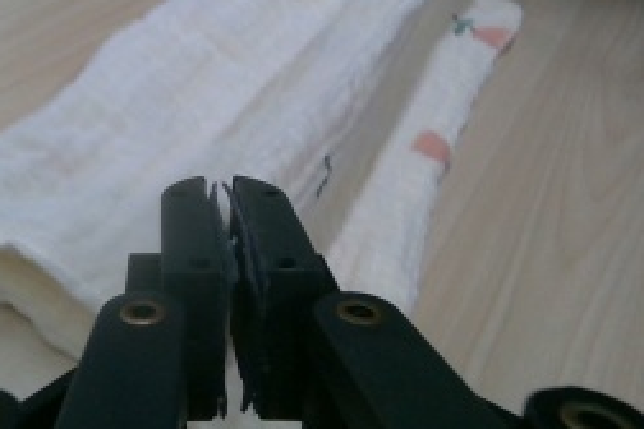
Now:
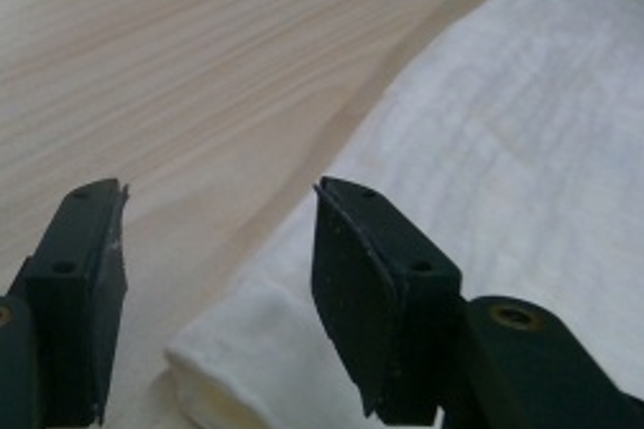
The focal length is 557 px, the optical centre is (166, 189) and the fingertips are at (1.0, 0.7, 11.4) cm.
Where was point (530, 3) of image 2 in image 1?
out of view
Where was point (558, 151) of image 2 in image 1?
[273, 49]
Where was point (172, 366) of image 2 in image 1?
out of view
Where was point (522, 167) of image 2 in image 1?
[233, 62]
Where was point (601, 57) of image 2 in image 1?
out of view
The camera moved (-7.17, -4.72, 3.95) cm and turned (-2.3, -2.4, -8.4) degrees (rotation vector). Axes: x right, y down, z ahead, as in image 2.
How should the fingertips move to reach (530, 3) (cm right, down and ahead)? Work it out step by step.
Same point in image 1: out of view, so can't triangulate
Depth ~ 22.6 cm
Right of the camera = (x - centre x) * depth / focal length = (530 - 166) * 22.6 / 557 = 14.8 cm
Down from the camera = (y - centre y) * depth / focal length = (3 - 189) * 22.6 / 557 = -7.5 cm
From the fingertips = (right, down, depth) - fingertips = (14.8, -7.5, 22.6) - (1.0, 0.7, 11.4) = (13.8, -8.2, 11.2) cm
Is that point where the fingertips would close? no
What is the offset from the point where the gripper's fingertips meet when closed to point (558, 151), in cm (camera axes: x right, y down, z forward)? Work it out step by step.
Same point in image 1: (273, 49)
Lens distortion: small
Without the rotation = (273, 49) rotated by (2.3, 2.4, 8.4) degrees = (320, 43)
Disparity in x = 320 - 558 = -238 px
Pixels from centre = 320 - 166 = 154 px
Depth = (focal length * move right - pixels from centre * move ahead) / disparity = (557 * (-7.17) - 154 * 3.95) / (-238) = (-3993.69 - 608.3) / (-238) = -4601.99 / (-238) = 19.3 cm
Right of the camera = (x - centre x) * depth / focal length = (558 - 166) * 19.3 / 557 = 13.6 cm
Down from the camera = (y - centre y) * depth / focal length = (151 - 189) * 19.3 / 557 = -1.3 cm
From the fingertips = (right, down, depth) - fingertips = (13.6, -1.3, 19.3) - (1.0, 0.7, 11.4) = (12.6, -2.0, 7.9) cm
Is that point where the fingertips would close? no
